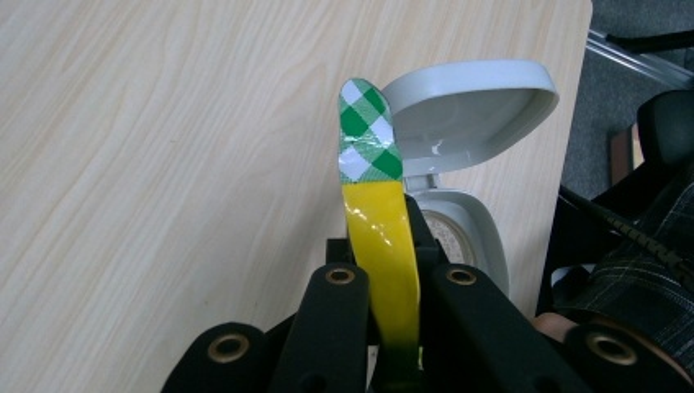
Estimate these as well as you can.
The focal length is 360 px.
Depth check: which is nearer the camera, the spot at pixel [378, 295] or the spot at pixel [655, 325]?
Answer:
The spot at pixel [378, 295], I think.
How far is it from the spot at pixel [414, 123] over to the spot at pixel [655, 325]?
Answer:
Best guess: 20.6 cm.
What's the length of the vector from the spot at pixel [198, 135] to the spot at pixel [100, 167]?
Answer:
7.5 cm
